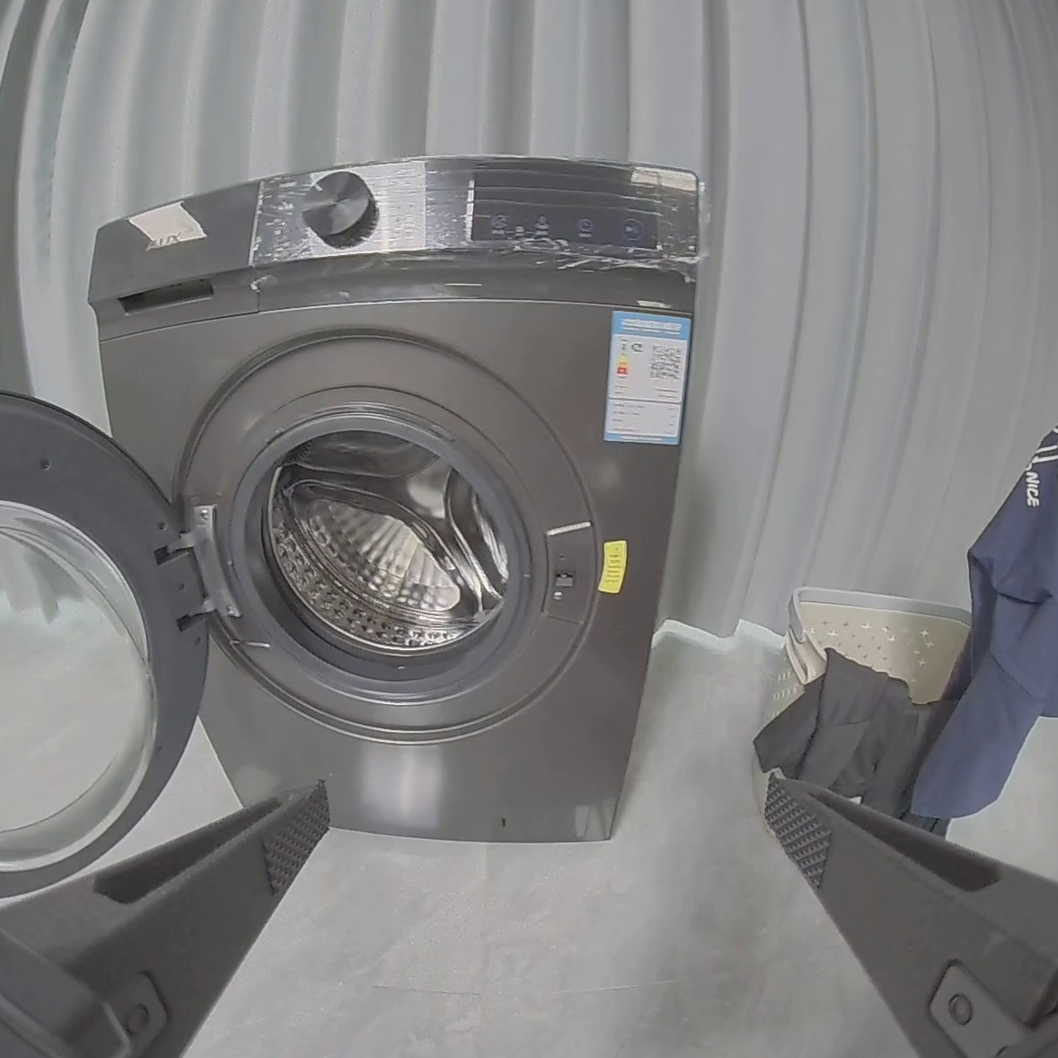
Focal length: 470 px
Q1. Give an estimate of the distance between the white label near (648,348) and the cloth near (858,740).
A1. Approximately 0.511 m

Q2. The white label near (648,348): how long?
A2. Approximately 0.111 m

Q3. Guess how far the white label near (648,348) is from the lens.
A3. Approximately 0.370 m

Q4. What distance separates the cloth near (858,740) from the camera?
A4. Approximately 0.475 m

